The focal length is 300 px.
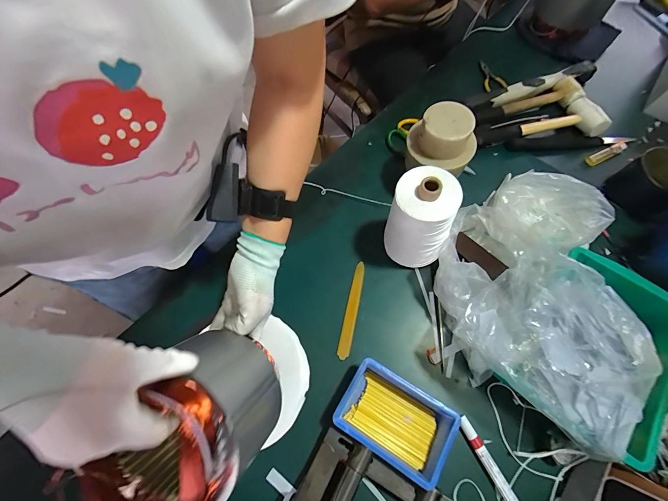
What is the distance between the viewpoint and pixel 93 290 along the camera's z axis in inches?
19.90

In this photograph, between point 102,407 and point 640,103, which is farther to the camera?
point 640,103

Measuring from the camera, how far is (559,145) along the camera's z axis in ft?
2.17

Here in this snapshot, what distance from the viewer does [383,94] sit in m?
1.07

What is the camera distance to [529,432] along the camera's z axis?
0.44m

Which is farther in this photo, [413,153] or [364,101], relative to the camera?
[364,101]

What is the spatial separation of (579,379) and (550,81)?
632mm

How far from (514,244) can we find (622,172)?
1.014 feet

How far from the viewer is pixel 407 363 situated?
49.1 centimetres

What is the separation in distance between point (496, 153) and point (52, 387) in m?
0.74

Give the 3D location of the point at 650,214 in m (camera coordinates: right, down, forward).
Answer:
(0.577, -0.066, 0.556)

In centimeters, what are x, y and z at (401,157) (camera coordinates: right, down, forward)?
(13.9, -19.2, 62.7)

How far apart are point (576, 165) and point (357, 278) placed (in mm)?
525

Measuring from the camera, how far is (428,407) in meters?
0.45

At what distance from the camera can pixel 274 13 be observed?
0.23 metres

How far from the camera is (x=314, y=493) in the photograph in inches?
15.54

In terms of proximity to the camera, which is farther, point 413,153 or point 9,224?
point 413,153

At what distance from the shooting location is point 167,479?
319 mm

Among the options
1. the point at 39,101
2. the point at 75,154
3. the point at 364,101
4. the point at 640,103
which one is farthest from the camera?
the point at 364,101

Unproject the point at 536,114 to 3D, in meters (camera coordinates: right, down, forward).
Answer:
(0.448, -0.300, 0.674)

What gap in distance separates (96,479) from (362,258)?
0.45 metres

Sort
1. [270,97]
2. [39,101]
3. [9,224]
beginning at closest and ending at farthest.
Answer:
1. [39,101]
2. [9,224]
3. [270,97]

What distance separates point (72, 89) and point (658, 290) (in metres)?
0.69
